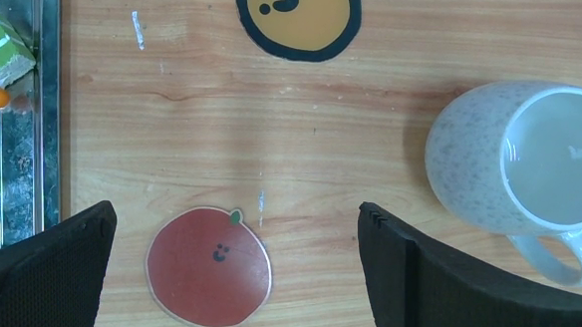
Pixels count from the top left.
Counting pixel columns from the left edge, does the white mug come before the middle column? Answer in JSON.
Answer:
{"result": "no"}
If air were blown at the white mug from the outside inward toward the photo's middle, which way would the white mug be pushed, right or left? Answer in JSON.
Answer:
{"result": "left"}
